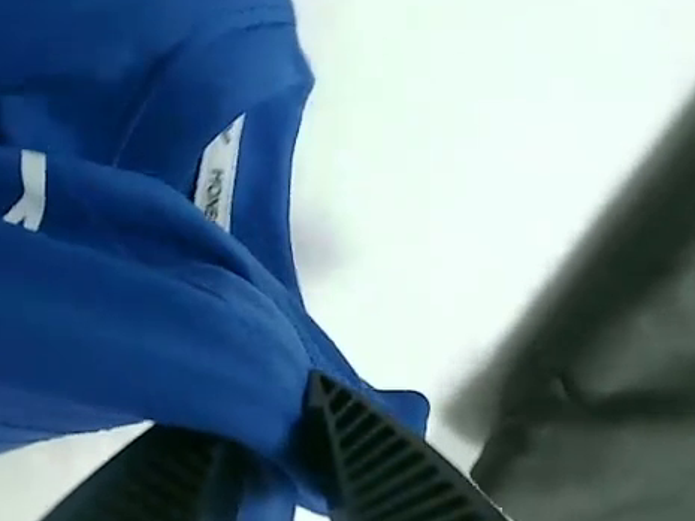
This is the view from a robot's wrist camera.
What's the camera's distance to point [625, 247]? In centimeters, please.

about 19.1 centimeters

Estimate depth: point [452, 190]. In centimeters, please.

about 19.3 centimeters

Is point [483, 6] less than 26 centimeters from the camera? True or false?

true

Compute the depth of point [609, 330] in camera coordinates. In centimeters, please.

about 18.4 centimeters

